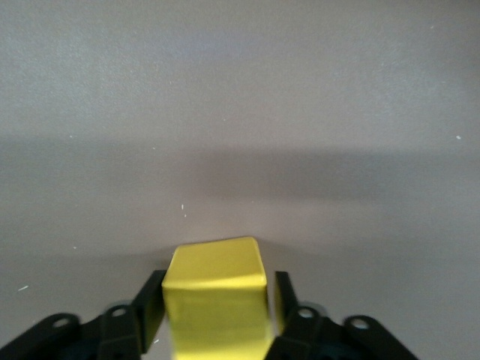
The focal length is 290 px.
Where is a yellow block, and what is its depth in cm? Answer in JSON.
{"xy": [216, 288], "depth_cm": 13.8}
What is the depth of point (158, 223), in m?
0.176
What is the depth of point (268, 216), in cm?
18.0
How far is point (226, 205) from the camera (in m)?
0.177
